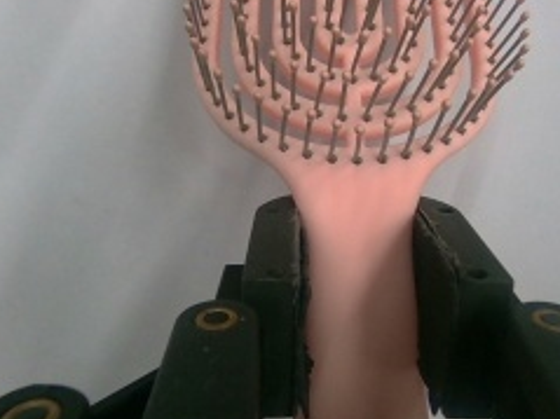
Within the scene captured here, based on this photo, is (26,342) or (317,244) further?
(26,342)

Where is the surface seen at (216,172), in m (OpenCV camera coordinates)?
(-0.018, -0.011, 0.152)

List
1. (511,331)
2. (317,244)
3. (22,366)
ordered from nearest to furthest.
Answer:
1. (511,331)
2. (317,244)
3. (22,366)

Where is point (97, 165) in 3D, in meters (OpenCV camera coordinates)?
(-0.053, -0.013, 0.151)

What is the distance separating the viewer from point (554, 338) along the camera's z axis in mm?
64

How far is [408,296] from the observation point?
8.7 cm

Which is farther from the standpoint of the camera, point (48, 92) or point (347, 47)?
point (48, 92)

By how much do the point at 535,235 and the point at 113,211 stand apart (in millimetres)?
126

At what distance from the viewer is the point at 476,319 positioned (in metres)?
0.07

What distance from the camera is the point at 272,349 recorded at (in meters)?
0.07

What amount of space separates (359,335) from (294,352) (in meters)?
0.01

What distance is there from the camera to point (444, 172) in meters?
0.15

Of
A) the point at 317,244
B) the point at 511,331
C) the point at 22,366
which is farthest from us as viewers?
the point at 22,366

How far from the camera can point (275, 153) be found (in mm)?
89

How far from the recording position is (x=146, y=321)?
0.15 meters

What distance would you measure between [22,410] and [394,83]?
7.1 centimetres

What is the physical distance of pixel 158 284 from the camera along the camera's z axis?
0.482 feet

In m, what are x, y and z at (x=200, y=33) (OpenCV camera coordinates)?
(-0.014, -0.031, 0.091)

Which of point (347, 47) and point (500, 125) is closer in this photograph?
point (347, 47)

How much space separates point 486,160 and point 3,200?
0.14 metres

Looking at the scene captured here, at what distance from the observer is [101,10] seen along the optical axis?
0.16 m

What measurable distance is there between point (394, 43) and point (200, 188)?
80 mm
